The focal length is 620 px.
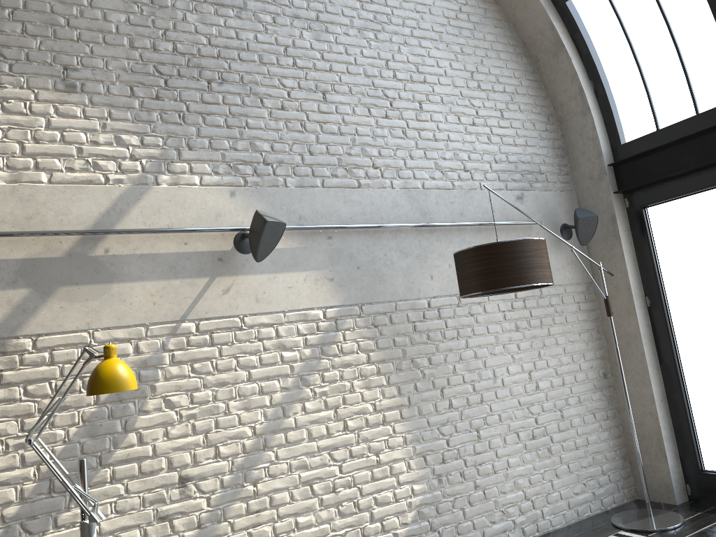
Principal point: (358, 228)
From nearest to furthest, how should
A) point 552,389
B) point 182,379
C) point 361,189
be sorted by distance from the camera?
point 182,379, point 361,189, point 552,389

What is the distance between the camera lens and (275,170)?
3.96 metres

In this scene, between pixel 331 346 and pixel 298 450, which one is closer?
pixel 298 450

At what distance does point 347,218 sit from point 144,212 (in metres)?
1.31

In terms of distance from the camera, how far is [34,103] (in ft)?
11.0

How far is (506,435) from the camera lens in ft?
14.4

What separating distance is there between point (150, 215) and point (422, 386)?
2.06 m

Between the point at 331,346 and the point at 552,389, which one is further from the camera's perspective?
the point at 552,389

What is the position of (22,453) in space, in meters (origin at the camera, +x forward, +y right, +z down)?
(2.96, -1.60, 1.08)

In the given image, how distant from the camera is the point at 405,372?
161 inches

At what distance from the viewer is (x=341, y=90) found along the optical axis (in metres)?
4.35

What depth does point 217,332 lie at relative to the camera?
355 cm

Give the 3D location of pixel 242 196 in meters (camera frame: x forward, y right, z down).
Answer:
(3.80, -0.71, -0.19)

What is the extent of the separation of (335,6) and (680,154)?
2777 mm

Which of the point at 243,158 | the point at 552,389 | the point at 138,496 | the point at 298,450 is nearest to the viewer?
the point at 138,496

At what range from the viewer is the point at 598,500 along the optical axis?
15.3 ft

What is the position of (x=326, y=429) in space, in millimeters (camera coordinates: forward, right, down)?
(3736, -192, 1216)

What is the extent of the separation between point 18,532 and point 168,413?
2.71 ft

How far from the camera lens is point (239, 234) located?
3733mm

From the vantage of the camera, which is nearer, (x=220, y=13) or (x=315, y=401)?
(x=315, y=401)

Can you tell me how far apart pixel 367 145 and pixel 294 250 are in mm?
980

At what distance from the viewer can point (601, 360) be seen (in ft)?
16.5

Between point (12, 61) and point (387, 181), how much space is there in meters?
2.38
